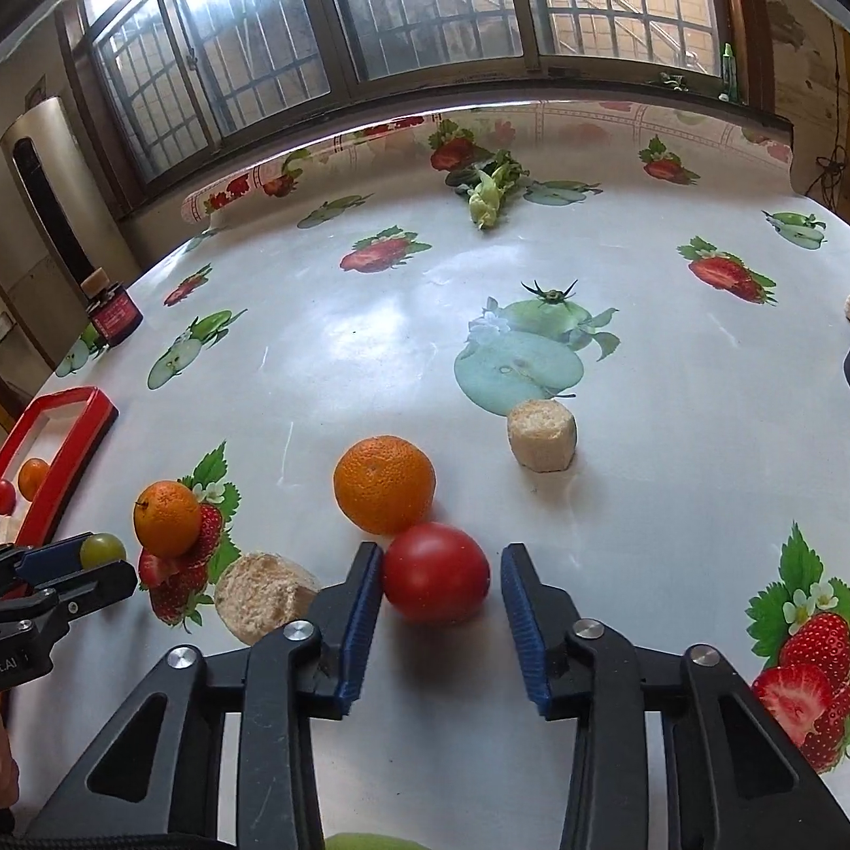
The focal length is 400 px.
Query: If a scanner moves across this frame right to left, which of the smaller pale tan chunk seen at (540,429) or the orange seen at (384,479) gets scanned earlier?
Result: the smaller pale tan chunk
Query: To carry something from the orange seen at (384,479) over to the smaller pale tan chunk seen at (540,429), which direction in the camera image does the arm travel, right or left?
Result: right
